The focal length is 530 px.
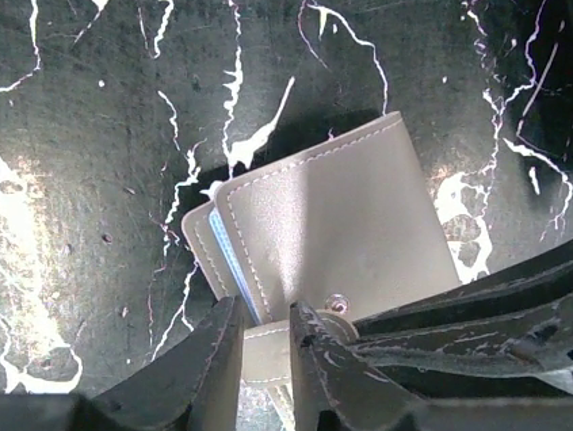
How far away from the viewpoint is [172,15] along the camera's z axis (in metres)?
0.169

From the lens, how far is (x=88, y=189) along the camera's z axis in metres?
0.170

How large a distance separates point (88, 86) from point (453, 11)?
0.127 m

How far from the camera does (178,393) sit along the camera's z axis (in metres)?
0.079

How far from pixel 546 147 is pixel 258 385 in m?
0.142

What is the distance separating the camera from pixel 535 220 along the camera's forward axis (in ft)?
0.689

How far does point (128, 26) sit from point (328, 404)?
0.451ft

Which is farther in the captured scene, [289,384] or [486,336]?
[289,384]

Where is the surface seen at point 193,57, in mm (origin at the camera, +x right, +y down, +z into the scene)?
(-30, -51, 172)

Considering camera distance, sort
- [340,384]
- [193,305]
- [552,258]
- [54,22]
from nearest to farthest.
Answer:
1. [340,384]
2. [552,258]
3. [54,22]
4. [193,305]

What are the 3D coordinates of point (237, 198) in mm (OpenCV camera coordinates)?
(-15, -5, 157)

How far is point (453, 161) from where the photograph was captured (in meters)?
0.198

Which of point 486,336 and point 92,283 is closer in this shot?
point 486,336

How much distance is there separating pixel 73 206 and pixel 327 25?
103 mm

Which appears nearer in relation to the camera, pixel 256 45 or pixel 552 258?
pixel 552 258

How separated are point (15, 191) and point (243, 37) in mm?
88

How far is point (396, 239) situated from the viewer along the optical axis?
0.179m

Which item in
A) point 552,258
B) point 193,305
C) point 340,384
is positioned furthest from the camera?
point 193,305

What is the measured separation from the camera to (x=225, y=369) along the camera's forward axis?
0.102 m

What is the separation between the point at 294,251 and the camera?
0.541 ft

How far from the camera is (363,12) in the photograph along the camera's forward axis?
0.183 meters

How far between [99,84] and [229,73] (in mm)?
42

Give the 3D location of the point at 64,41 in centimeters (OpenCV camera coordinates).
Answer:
(-6.8, -5.4, 16.3)
